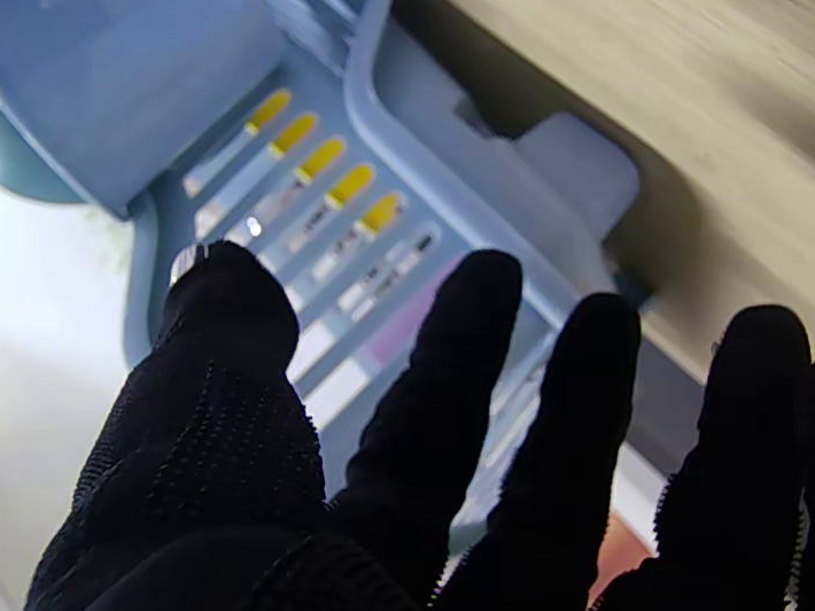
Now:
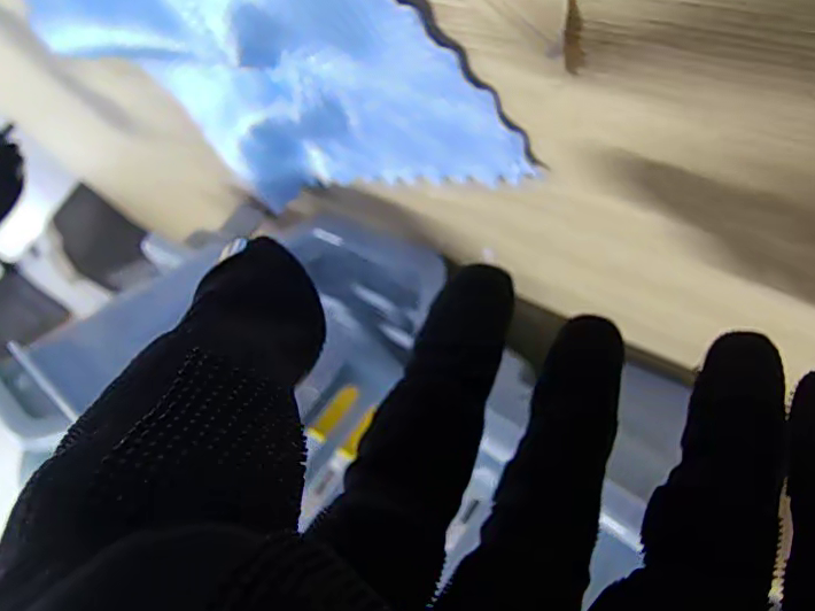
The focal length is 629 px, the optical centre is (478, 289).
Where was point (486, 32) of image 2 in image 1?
out of view
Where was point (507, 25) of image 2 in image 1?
out of view
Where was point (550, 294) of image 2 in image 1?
[503, 23]
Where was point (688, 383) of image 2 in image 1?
[625, 149]
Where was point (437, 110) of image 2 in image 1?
out of view
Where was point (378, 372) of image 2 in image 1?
[315, 81]
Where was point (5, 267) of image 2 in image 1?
out of view
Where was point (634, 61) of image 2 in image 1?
out of view
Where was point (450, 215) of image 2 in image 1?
out of view
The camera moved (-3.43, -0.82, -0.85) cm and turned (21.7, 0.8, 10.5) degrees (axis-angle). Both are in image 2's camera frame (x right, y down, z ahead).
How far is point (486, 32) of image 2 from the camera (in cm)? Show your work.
Match in image 1: out of view, so can't triangulate
Depth ≈ 15.1 cm
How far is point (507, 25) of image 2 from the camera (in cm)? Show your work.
Match in image 1: out of view, so can't triangulate
Depth ≈ 14.4 cm
